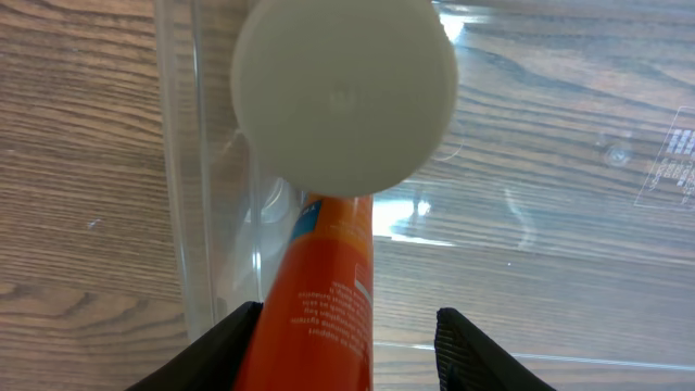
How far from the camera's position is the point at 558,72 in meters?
0.150

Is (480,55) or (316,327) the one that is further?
(480,55)

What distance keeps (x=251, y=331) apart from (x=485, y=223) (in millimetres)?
134

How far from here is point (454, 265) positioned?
0.624 ft

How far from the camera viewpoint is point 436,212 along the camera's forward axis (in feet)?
0.582

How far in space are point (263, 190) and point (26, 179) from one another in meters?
0.118

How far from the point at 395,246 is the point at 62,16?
0.586ft

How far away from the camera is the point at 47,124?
6.36 inches

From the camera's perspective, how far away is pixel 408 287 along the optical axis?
19.7 centimetres

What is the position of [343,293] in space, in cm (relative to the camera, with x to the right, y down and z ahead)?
(-0.1, 2.2, 8.0)

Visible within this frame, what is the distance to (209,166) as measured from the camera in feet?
0.554

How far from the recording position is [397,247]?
18.6 centimetres

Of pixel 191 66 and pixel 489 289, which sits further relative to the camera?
pixel 489 289

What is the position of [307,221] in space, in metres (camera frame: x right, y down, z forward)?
(-0.012, 0.007, 0.101)

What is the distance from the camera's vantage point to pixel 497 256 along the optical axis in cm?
18.8

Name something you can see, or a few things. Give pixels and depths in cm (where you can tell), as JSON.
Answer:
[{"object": "orange tube", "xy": [325, 284], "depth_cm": 8.0}, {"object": "white cap", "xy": [346, 98]}]

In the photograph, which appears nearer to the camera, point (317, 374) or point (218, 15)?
point (317, 374)

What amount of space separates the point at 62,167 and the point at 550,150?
9.20 inches
